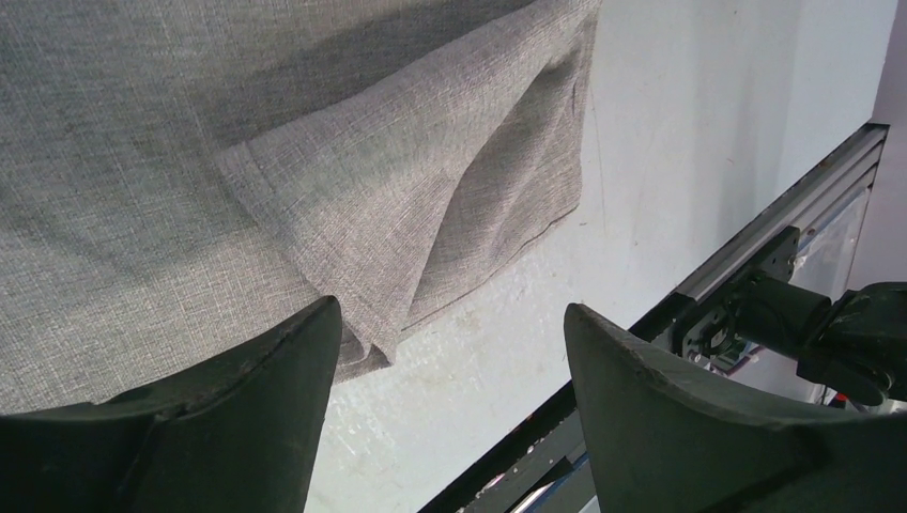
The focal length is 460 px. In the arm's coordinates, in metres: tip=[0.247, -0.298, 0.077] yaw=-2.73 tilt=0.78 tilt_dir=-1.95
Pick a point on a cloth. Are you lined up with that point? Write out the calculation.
Cloth: pixel (272, 154)
Going straight down, the gripper lands at: (381, 265)
Gap right in the picture ~ -0.037 m
Gap up in the picture ~ 0.049 m
Picture right, in the arm's axes = (cos(yaw), sin(yaw)) = (cos(-2.73), sin(-2.73)) = (-0.916, -0.400)
Picture up, in the arm's axes = (-sin(yaw), cos(yaw)) = (0.400, -0.916)
Move = gap right * picture right + gap up * picture up = -0.037 * (-0.916, -0.400) + 0.049 * (0.400, -0.916) = (0.053, -0.030) m
New position = tip + move = (0.247, -0.298) + (0.053, -0.030) = (0.300, -0.328) m
Length of the move = sqrt(0.053**2 + (-0.030)**2) = 0.061 m
Lined up (within 0.02 m)? 0.061 >= 0.02, so no
